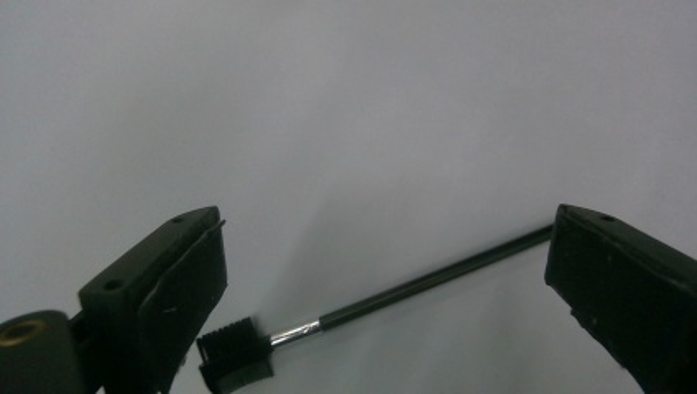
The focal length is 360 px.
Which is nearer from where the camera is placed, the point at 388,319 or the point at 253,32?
the point at 388,319

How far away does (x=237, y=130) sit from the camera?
162 mm

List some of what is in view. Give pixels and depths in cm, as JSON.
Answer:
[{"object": "thin brush", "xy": [387, 296], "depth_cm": 14.5}]

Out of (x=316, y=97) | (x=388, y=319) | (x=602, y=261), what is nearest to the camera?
(x=602, y=261)

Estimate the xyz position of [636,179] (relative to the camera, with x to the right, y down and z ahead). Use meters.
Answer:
(0.125, -0.007, 0.153)

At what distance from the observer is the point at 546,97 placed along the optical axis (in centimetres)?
16.1

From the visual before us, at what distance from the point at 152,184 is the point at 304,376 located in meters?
0.105

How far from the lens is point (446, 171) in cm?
15.5

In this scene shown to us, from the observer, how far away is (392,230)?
15.1 cm

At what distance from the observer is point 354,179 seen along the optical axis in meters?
0.156

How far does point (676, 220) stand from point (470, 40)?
11.8cm

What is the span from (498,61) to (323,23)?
8.6 cm

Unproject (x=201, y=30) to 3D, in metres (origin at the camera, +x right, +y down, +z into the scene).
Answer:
(-0.072, -0.081, 0.173)

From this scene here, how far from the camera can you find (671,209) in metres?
0.150

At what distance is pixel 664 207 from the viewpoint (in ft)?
0.491

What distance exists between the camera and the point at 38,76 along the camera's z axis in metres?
0.170

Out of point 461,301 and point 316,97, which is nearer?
point 461,301

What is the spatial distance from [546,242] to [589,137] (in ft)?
0.172
